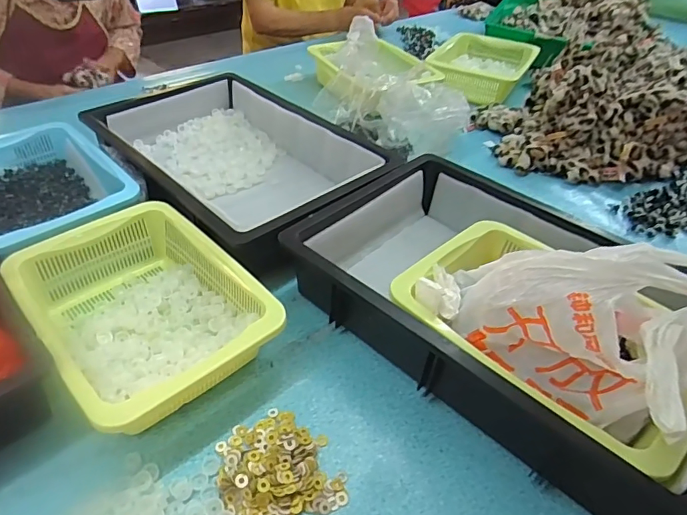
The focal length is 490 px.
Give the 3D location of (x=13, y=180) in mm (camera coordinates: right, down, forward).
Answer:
(-523, -122, 737)

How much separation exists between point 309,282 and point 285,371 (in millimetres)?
110

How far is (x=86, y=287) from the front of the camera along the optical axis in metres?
0.60

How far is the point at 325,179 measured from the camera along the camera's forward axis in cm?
84.5

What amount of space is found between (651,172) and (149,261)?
2.891 ft

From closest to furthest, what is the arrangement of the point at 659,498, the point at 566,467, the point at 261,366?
the point at 659,498 → the point at 566,467 → the point at 261,366

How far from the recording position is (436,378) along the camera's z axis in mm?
502

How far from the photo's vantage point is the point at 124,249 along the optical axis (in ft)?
2.03

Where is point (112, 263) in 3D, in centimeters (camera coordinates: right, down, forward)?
(-30.1, 0.8, 61.6)

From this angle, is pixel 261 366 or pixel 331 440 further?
pixel 261 366

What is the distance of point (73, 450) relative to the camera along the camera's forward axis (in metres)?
0.44

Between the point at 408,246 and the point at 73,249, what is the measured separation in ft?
1.46

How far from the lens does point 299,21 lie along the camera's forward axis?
4.971 feet

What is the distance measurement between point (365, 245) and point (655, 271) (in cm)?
34.9

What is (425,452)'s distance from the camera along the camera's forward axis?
1.586 ft

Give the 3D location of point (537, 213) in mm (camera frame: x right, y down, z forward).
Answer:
(255, -59, 672)

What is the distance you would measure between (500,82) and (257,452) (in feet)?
3.19

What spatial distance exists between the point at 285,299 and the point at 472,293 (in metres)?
0.24

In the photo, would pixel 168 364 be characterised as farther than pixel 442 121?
No

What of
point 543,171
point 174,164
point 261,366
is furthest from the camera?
point 543,171

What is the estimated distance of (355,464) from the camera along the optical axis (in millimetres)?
464

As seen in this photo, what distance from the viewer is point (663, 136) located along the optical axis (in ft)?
3.15

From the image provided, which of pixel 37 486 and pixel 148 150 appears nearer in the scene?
pixel 37 486
